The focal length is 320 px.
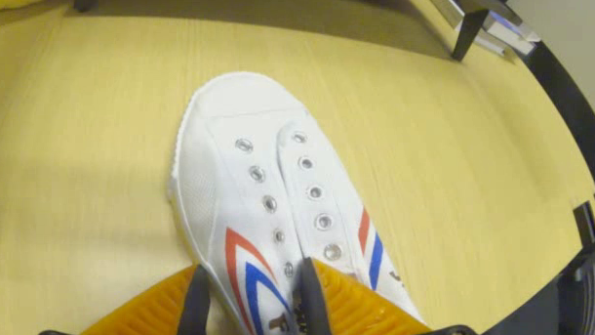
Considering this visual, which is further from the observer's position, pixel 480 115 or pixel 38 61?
pixel 480 115

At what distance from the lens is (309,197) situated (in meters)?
0.17

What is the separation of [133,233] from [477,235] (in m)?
0.27

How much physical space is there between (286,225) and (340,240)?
3.2 cm

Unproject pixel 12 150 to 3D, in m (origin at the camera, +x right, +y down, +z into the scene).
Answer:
(-0.184, -0.005, 0.139)

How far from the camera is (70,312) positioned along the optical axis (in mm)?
118

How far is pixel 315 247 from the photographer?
0.522ft

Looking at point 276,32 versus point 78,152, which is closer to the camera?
point 78,152

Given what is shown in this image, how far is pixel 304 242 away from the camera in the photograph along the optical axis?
159mm

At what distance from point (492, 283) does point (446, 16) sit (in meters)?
0.50

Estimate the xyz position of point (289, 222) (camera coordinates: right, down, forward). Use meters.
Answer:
(-0.004, 0.032, 0.160)

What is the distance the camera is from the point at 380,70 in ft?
0.99

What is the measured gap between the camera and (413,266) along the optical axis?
0.21m

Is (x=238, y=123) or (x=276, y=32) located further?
(x=276, y=32)

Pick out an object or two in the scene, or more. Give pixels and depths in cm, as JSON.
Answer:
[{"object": "wooden table", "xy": [20, 146], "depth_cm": 14.3}]

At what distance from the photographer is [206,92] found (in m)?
0.19

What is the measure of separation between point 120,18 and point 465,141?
0.37m

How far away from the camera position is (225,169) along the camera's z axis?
0.16m
